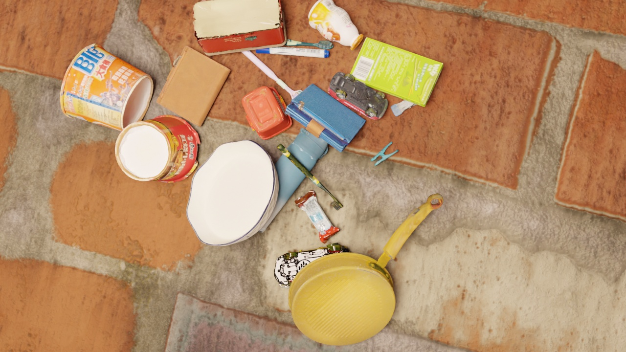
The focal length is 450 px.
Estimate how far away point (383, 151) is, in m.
0.866
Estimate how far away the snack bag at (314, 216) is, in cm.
87.5
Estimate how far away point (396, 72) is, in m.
0.838
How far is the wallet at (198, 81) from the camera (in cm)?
89.9
